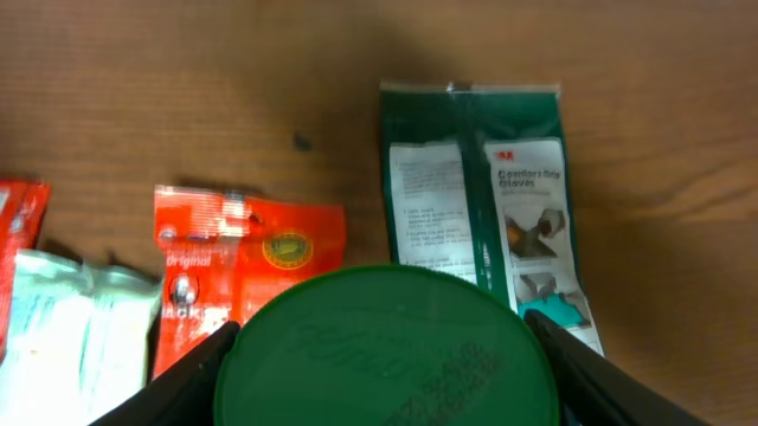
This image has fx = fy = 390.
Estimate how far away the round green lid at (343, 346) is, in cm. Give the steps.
True span ≈ 5.9 cm
Edges: (233, 346), (538, 346)
Span in the image = 538 - 233 = 305 px
Distance = focal length × true span / span in the image = 390 × 5.9 / 305 = 7.5 cm
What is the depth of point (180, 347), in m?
0.203
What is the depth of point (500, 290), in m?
0.249
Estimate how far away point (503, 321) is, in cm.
7.6
